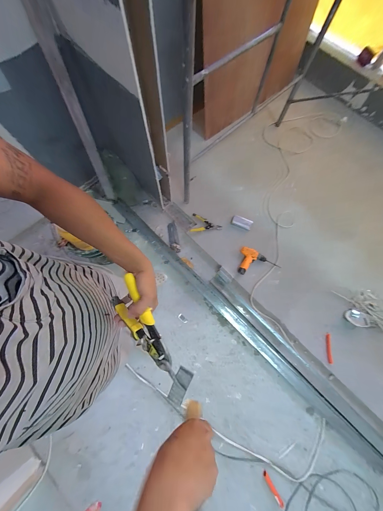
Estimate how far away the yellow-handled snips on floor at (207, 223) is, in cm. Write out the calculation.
Endpoints: (192, 214), (221, 228)
Actual size ≈ 25.2 cm
Apparent size = √((221 - 192)² + (228 - 214)²) = 32 px
Focal length ≈ 190 px
Depth = focal length × actual size / apparent size = 190 × 25.2 / 32 = 149.6 cm
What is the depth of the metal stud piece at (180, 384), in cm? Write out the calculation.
Endpoints: (187, 369), (172, 403)
Actual size ≈ 7.1 cm
Apparent size = √((187 - 172)² + (403 - 369)²) = 37 px
Depth = focal length × actual size / apparent size = 190 × 7.1 / 37 = 36.5 cm
